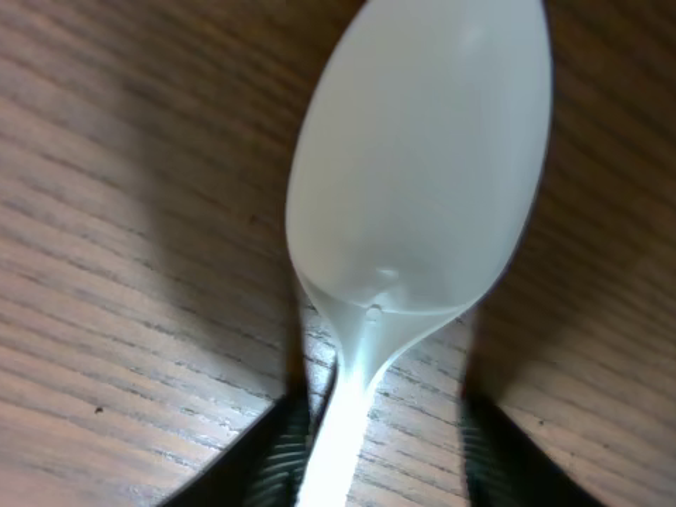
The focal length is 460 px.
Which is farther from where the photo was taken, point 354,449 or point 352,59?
point 354,449

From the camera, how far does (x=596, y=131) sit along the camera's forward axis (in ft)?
0.224

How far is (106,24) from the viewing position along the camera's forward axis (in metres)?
0.067

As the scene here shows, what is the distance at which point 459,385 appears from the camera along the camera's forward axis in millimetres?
92

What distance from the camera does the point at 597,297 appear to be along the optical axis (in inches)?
3.21

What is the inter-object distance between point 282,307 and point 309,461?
0.121ft

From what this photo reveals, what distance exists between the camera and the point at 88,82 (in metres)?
0.070

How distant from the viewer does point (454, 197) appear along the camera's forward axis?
69 millimetres

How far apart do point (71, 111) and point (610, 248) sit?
0.091 m

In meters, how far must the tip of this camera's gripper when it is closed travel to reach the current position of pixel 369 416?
0.003

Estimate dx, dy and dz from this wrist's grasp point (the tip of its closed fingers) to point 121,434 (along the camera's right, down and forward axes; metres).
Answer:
(-0.054, 0.005, 0.008)

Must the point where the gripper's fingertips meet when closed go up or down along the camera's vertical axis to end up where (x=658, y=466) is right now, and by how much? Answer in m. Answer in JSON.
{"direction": "down", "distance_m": 0.017}

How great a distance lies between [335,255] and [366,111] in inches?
0.90

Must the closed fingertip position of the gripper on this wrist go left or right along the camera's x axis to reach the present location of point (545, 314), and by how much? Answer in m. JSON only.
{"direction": "right", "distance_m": 0.032}

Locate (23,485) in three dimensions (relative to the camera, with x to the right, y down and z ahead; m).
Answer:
(-0.072, 0.053, 0.111)

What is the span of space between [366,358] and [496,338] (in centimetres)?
2.6

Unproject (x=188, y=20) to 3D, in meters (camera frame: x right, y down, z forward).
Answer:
(-0.021, -0.033, 0.066)

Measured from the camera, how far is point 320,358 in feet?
0.296

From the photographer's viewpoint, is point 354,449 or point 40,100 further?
point 354,449

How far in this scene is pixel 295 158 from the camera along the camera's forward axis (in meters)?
0.072

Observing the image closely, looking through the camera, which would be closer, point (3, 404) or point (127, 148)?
point (127, 148)

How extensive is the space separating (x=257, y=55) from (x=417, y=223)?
34 millimetres

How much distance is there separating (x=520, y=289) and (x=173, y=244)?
6.2 cm

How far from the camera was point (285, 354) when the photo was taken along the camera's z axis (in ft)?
0.296

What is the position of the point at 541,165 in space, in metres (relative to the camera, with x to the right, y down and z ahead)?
(0.032, -0.014, 0.070)
